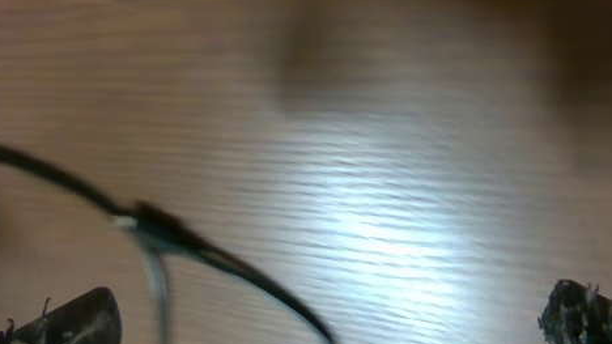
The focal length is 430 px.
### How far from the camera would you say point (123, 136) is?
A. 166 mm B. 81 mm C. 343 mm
A

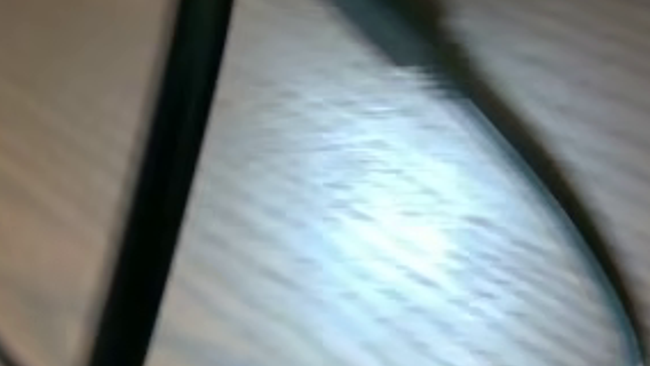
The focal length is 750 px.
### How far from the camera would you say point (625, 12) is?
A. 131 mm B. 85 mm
A

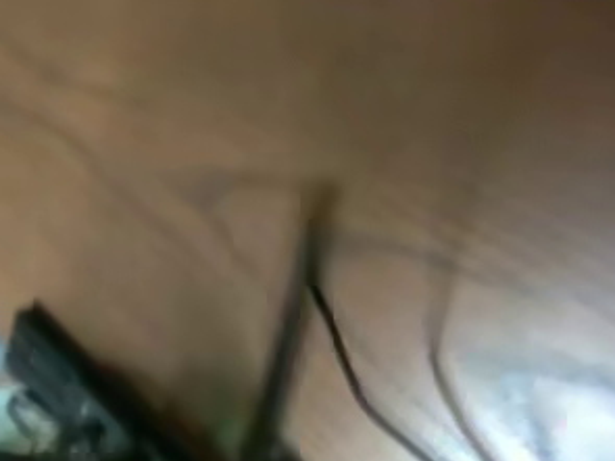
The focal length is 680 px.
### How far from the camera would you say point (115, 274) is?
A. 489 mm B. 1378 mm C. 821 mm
A

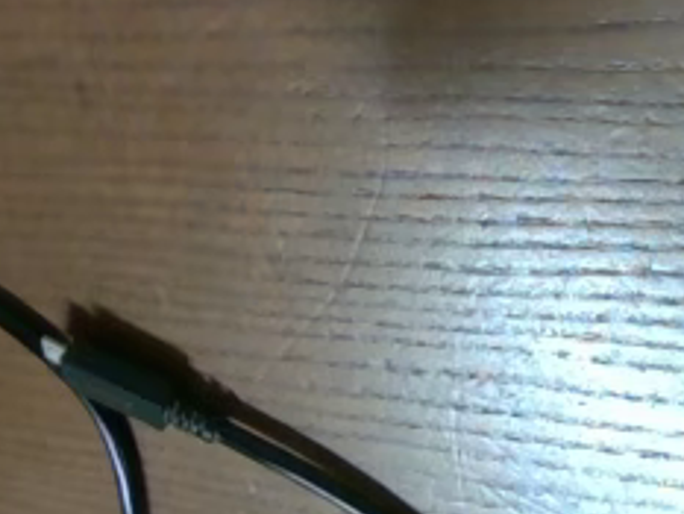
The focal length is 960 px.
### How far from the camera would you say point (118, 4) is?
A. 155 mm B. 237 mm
A

